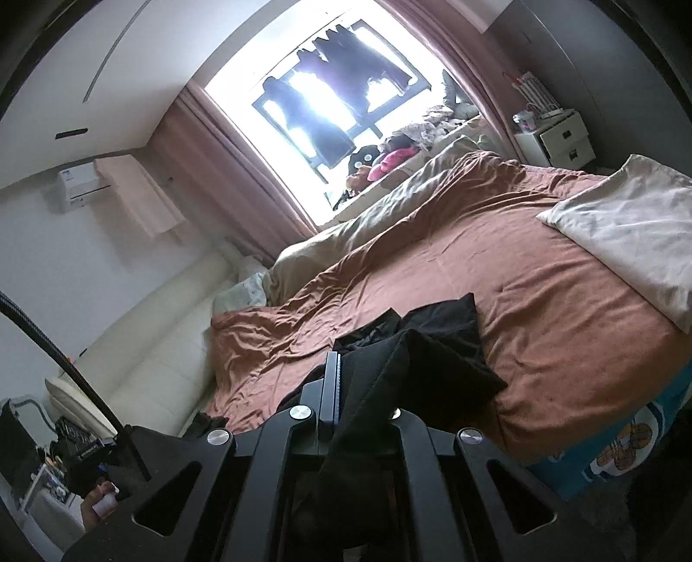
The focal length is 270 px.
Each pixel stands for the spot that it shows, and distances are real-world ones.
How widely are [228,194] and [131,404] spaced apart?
1.533 meters

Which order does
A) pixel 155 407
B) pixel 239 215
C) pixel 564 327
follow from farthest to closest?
pixel 239 215, pixel 155 407, pixel 564 327

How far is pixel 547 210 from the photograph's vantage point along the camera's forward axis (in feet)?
1.372

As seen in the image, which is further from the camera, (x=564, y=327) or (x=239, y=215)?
(x=239, y=215)

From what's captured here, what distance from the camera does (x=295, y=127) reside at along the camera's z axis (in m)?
1.982

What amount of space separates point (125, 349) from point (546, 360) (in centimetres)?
156.4

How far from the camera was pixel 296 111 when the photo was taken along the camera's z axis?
190.4 cm

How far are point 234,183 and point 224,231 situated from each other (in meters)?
0.405

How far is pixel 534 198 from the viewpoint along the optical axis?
0.513 meters

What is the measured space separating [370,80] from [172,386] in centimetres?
258.2

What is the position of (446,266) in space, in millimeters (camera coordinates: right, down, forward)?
(238, -76, 592)

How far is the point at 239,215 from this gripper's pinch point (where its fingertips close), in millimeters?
1983

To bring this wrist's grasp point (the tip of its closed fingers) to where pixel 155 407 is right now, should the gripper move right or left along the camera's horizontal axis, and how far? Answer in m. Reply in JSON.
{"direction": "left", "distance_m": 0.892}

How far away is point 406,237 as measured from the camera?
892mm

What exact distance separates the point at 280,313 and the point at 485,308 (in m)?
0.964

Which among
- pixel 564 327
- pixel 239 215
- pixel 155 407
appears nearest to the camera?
pixel 564 327

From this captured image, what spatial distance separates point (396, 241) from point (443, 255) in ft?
0.932

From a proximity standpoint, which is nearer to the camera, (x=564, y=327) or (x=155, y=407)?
(x=564, y=327)

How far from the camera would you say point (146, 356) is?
1085 millimetres

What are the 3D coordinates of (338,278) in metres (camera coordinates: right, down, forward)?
(-0.022, -0.077, 1.013)

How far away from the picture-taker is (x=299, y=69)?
1.645m

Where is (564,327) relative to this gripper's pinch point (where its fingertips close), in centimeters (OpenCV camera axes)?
(27.6, 0.0, 12.3)

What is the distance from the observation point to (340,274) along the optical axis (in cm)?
100.5

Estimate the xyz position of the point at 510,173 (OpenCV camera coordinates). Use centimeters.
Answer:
(54.3, -40.8, 68.0)

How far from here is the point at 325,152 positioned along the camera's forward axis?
6.935 ft
